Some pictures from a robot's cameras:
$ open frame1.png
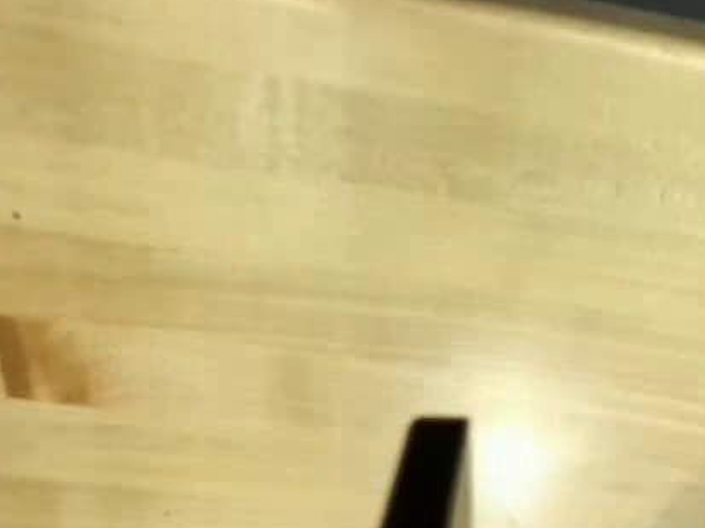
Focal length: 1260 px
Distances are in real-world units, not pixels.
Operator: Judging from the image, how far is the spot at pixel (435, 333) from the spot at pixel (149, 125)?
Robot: 93 mm
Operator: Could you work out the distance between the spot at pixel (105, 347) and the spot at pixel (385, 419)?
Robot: 79 mm
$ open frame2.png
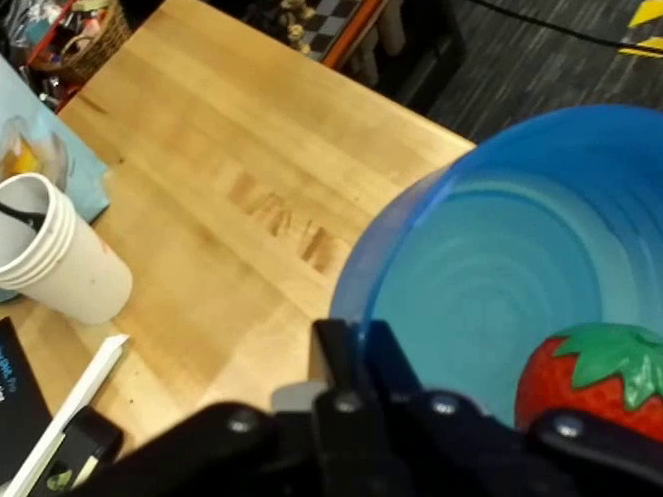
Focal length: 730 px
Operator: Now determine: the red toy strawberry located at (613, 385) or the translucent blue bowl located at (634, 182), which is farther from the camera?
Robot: the translucent blue bowl
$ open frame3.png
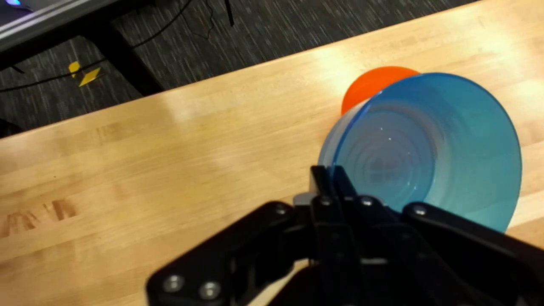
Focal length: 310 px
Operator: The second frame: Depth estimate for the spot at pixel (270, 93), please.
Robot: 611 mm
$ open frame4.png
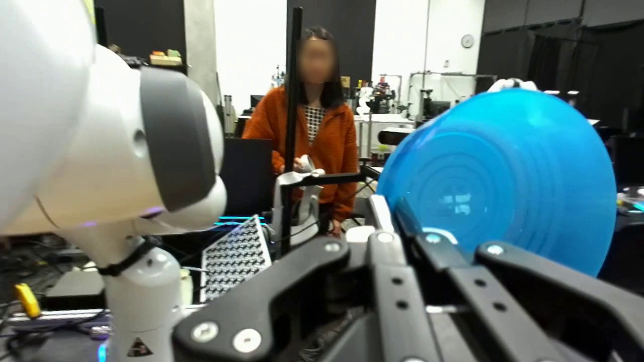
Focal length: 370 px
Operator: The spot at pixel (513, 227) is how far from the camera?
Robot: 194 mm
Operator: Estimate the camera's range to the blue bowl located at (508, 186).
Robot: 193 mm
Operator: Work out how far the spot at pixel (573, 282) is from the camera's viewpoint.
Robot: 103 mm
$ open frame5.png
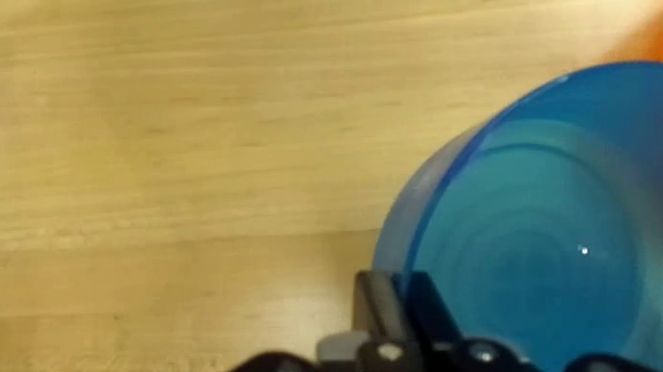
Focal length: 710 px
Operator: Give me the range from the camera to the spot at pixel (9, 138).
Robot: 282 mm
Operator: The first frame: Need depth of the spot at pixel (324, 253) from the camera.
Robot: 349 mm
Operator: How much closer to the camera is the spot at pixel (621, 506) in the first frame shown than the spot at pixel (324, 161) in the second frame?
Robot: 173 mm
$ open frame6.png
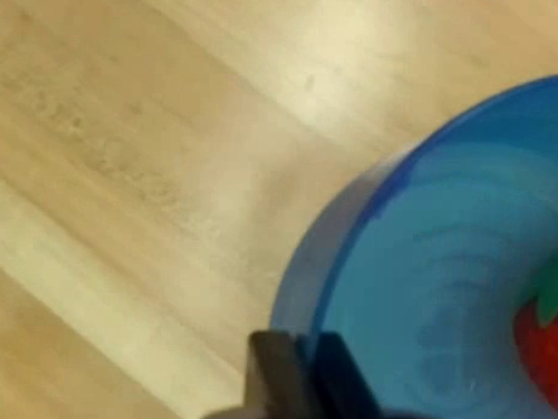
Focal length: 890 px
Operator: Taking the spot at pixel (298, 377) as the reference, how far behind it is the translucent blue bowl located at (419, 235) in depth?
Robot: 62 mm
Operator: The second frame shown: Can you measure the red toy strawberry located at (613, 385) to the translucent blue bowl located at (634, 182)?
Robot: 55 mm
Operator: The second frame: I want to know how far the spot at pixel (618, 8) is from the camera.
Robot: 1784 mm
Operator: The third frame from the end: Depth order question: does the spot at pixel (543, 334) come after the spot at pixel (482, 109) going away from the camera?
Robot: nope
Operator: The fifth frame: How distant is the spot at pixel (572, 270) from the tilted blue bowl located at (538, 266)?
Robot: 10 mm
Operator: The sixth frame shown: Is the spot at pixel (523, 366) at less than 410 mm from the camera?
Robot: yep
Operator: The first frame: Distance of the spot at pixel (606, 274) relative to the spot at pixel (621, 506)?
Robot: 79 mm
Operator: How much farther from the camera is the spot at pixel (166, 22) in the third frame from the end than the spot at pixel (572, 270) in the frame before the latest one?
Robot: 3230 mm
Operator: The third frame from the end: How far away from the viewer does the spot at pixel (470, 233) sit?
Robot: 200 mm
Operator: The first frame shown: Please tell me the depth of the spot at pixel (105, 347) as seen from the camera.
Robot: 364 mm
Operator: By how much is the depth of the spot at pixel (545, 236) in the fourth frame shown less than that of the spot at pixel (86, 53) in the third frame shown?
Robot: 1428 mm
